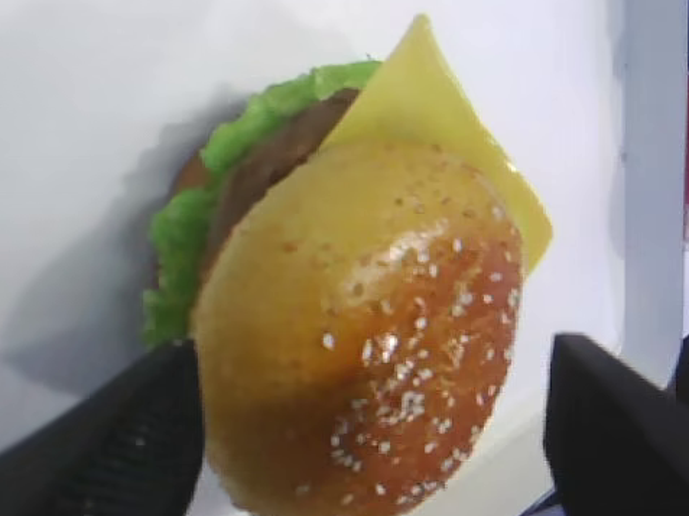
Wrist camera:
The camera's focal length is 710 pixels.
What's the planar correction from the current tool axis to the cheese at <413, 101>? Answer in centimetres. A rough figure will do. Right by 1 centimetre and up by 4 centimetres
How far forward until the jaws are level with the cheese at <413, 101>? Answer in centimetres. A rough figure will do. 6 centimetres
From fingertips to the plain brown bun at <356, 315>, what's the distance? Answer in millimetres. 20 millimetres
